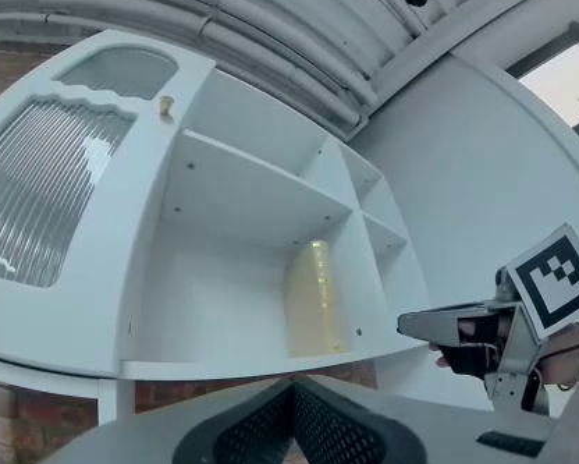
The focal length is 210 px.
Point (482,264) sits 65cm from the camera.
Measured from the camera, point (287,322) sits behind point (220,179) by 11cm.
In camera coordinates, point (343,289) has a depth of 45cm.
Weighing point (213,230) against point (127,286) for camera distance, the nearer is point (127,286).
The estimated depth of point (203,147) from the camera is 32cm.
